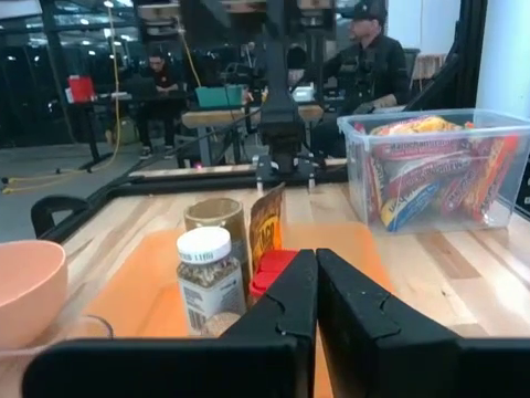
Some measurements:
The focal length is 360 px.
Question: The taco packet seen at [267, 226] sits on which side of the fingers, left or right?
Answer: left

Question: How far do the fingertips need to slide left or right to match up with the tan-lidded jar seen at [215, 222]? I need it in centimeters.
Answer: 7.5 left

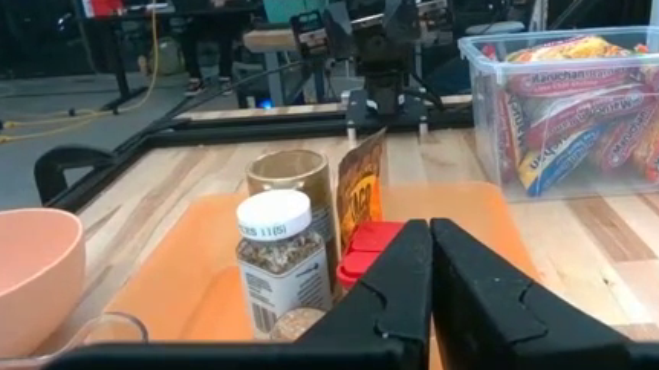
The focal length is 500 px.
Question: The white-capped spice jar seen at [279, 256] sits on which side of the fingers, left or right?
Answer: left

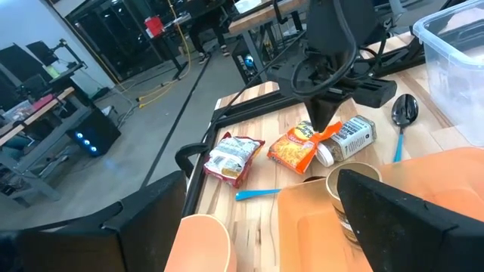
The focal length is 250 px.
Question: The small labelled jar seen at [349, 136] sits on which side of the fingers, left or right?
Answer: right

